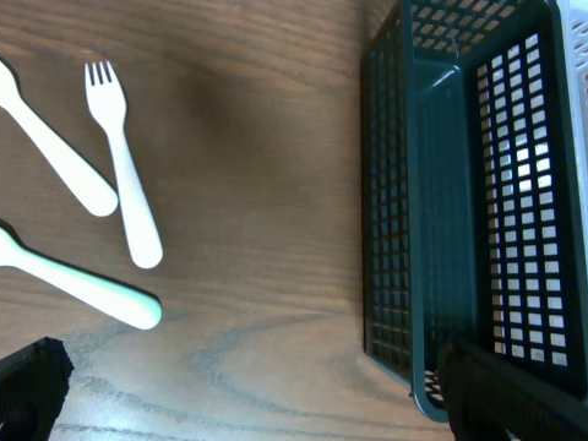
### Is the black basket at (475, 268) beyond where the jaws end up after a 5 inches advance along their pointing direction? True or false?
True

### how far till the fingertips are even with the fork at (103, 87)
9.2 inches

### Which way is the fork at (103, 87) from the fingertips, left or right, and how far?
4.2 inches to the left

### In this wrist-cam shot, is the black basket on the left or the right side of the fingers?
Right

### Looking at the wrist feed, should the fingers be moved up or down to point at the fork at (103, 87)?
Up

